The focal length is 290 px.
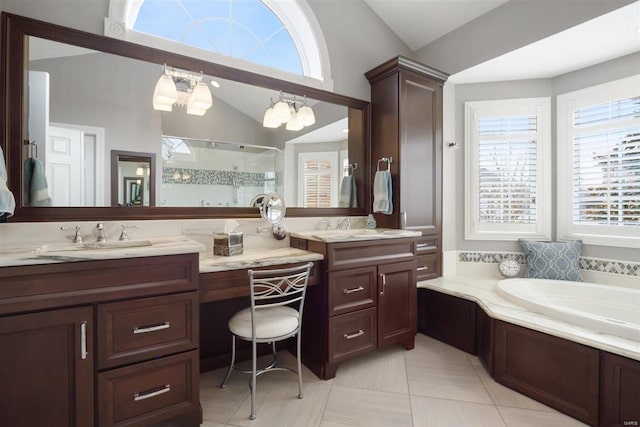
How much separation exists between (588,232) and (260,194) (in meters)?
3.07

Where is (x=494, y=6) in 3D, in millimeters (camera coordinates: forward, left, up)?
(2615, -1550, 1838)

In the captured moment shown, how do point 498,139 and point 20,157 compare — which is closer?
point 20,157

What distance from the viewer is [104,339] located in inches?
52.9

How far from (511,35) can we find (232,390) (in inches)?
139

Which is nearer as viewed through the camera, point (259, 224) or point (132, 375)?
point (132, 375)

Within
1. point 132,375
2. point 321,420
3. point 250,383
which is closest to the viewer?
point 132,375

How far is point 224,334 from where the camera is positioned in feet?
7.32

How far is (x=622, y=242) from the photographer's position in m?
2.57

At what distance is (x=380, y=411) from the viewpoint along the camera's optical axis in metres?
1.74

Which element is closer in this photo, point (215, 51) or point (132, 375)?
point (132, 375)

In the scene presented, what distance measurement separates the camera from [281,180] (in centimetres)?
248

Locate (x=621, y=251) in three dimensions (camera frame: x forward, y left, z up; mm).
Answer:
(2588, -2650, -334)

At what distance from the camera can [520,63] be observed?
2.73 meters

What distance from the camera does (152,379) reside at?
1.46 meters

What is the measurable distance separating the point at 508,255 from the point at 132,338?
328cm

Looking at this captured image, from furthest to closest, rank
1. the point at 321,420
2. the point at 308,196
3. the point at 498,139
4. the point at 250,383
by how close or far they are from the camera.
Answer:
the point at 498,139 → the point at 308,196 → the point at 250,383 → the point at 321,420

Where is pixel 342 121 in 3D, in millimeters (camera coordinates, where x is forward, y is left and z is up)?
(2820, -215, 881)

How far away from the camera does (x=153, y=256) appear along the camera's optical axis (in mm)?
1428

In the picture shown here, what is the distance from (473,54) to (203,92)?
8.10ft

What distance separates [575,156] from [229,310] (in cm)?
349

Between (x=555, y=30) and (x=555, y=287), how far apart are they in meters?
2.12

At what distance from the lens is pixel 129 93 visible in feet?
6.26
